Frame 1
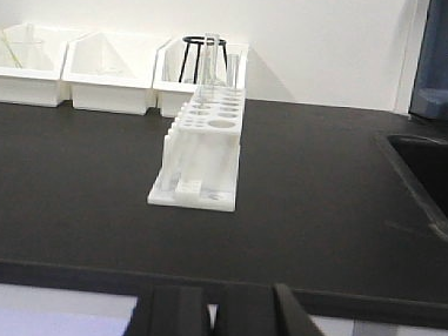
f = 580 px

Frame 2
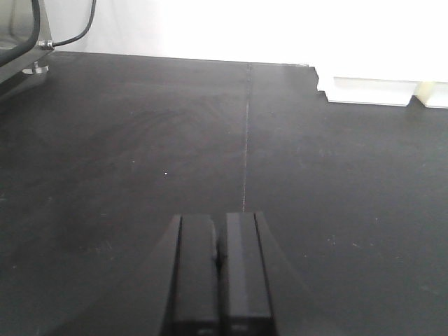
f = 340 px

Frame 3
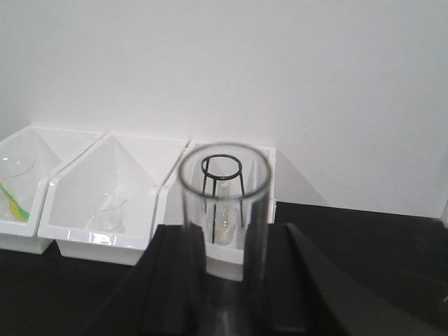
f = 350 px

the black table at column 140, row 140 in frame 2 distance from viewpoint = 46.4 centimeters.
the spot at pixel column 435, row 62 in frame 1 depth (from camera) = 114.7 centimeters.
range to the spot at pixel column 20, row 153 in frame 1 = 77.7 centimeters.
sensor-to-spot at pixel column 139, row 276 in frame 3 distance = 8.9 centimeters.
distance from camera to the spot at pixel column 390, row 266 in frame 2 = 29.8 centimeters.
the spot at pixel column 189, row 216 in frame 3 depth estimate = 9.6 centimeters.
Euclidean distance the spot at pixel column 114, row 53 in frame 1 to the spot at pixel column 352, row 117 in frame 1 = 49.2 centimeters.
